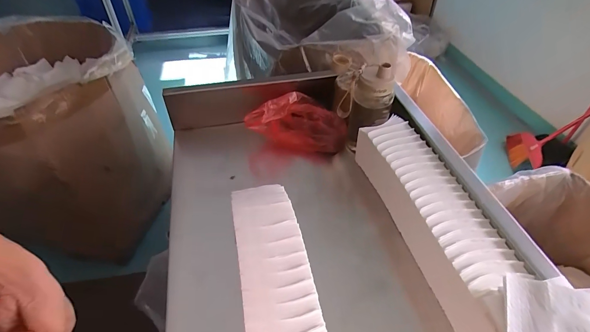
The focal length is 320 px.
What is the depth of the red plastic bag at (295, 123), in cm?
71.0
